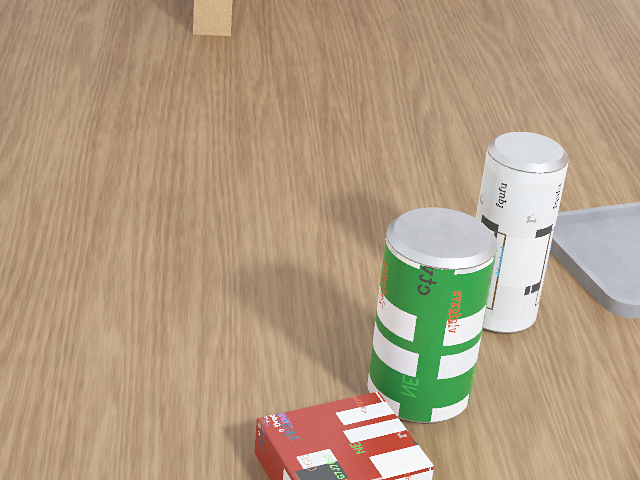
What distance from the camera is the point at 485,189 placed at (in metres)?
0.832

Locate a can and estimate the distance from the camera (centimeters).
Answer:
(520, 223), 82.4 centimeters

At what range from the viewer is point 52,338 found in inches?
32.69

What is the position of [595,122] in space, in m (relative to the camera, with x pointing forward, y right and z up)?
(1.180, 0.257, 0.110)

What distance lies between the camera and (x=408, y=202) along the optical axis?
1.023m

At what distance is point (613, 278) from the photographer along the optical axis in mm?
943

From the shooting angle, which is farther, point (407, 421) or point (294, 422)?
point (407, 421)

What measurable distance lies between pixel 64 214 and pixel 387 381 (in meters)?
0.321

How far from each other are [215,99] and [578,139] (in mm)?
333

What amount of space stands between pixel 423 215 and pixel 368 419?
0.415 feet

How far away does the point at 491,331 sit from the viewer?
87.2cm

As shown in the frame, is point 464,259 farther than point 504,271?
No

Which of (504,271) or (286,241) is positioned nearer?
(504,271)

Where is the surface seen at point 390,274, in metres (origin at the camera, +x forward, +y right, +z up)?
(0.744, 0.042, -0.020)

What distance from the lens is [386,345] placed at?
2.514ft

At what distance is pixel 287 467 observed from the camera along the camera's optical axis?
701 millimetres

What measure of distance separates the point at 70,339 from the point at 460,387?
25.8cm

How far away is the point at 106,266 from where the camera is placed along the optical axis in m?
0.908
